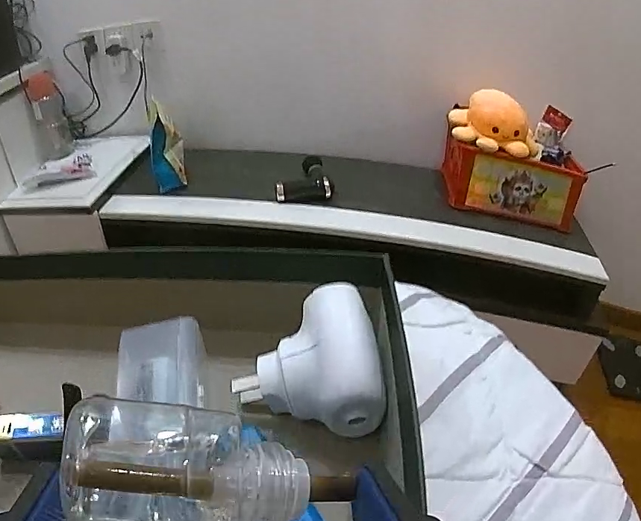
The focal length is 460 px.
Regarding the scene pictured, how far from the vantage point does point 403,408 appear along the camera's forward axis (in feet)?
0.544

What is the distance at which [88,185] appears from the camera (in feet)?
3.269

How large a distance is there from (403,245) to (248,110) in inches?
22.14

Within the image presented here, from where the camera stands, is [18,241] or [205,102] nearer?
[18,241]

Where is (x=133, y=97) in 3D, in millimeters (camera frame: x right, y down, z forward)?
(-488, -477, 1159)

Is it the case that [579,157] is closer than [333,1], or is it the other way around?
[333,1]

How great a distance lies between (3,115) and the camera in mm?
942

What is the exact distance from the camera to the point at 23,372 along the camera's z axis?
0.709 ft

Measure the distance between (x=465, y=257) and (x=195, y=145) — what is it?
775 millimetres

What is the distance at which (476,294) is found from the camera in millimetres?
974

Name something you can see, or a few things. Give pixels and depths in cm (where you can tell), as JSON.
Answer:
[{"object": "striped white quilt", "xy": [517, 438], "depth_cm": 20.9}, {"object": "dark-rimmed shallow box", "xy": [398, 363], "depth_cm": 18.3}, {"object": "clear plastic case", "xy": [163, 363]}, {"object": "clear glass refill bottle", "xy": [174, 475]}]

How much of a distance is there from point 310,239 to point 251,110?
0.455m

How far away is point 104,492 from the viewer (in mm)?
77

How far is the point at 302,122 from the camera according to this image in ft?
3.892

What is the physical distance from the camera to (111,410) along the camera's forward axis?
0.084 meters

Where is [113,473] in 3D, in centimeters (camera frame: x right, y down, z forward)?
(-3.9, 4.0, 7.4)

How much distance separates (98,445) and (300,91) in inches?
45.66

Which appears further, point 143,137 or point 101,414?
point 143,137
